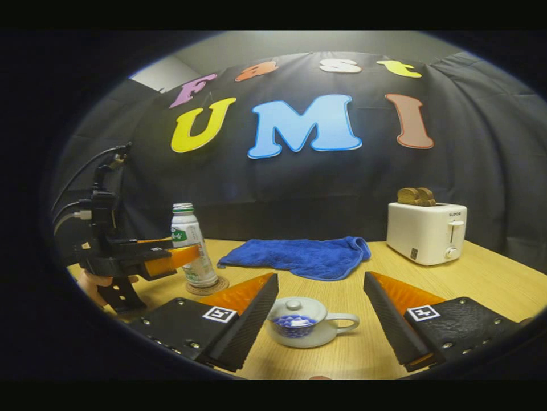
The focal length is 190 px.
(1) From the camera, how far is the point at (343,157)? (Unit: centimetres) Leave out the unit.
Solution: 53.9
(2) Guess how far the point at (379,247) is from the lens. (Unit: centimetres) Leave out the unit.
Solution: 49.0
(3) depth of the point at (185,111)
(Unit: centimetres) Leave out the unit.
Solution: 74.3
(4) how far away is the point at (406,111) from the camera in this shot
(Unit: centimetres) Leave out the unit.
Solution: 44.7
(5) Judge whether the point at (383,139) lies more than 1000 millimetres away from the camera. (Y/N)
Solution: N
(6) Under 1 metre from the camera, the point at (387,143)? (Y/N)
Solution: Y
